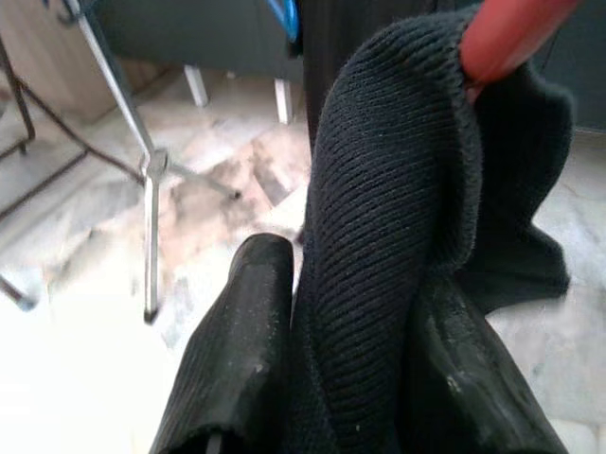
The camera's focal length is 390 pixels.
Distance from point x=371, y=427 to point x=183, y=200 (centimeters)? 114.8 centimeters
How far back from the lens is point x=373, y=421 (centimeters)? 6.1 centimeters
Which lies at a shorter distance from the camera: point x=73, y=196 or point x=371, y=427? point x=371, y=427
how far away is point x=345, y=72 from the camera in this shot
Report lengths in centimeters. 6.8 centimeters
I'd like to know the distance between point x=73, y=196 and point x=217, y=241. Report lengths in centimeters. 55.2 centimeters
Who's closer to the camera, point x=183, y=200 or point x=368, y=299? point x=368, y=299
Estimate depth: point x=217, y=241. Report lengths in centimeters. 102.1 centimeters
